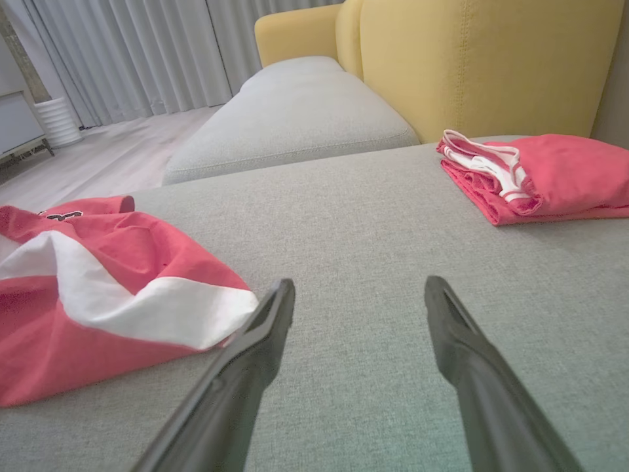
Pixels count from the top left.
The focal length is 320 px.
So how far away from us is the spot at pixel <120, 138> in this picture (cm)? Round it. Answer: It's roughly 292 centimetres from the lens.
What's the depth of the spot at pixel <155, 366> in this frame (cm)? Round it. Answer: About 20 centimetres from the camera.
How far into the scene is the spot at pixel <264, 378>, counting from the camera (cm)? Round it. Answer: 8 centimetres.
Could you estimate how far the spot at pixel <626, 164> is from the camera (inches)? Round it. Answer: 10 inches, roughly.
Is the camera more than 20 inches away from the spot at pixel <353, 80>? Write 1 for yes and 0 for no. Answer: 1
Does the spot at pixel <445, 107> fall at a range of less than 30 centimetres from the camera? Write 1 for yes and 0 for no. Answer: 0
